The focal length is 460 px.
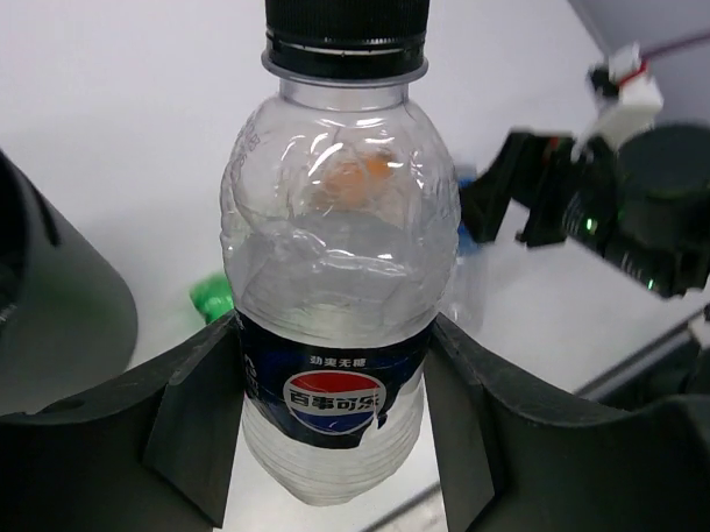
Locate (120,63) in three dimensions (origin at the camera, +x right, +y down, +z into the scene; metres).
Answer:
(-0.268, -0.231, 0.518)

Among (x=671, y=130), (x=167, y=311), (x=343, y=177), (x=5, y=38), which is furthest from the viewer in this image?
(x=5, y=38)

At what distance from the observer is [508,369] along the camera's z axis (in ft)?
0.31

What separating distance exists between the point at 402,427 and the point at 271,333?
0.05 meters

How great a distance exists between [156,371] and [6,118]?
53.0 centimetres

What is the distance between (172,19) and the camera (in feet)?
1.80

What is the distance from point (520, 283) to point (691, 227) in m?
0.28

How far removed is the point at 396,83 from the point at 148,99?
513 millimetres

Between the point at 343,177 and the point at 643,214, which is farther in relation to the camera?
the point at 643,214

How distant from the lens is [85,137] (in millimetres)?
486

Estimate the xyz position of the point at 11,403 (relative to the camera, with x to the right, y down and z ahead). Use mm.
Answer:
(-191, 76, 250)

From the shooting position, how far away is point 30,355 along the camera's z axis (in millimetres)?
245

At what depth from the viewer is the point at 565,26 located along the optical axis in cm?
68.8

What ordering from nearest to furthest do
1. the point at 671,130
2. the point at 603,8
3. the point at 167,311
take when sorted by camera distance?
the point at 671,130 < the point at 167,311 < the point at 603,8

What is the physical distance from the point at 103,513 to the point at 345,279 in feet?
0.18

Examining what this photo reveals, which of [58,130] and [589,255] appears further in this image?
[589,255]

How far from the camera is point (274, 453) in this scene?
133 millimetres

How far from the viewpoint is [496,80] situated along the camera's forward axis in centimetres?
63.0

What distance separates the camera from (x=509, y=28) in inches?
26.11

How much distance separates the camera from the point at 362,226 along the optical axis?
0.09 m

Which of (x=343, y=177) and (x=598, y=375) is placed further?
(x=598, y=375)

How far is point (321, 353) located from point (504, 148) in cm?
30.0

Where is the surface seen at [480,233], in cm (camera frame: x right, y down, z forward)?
(11.0, -2.9, 40.0)
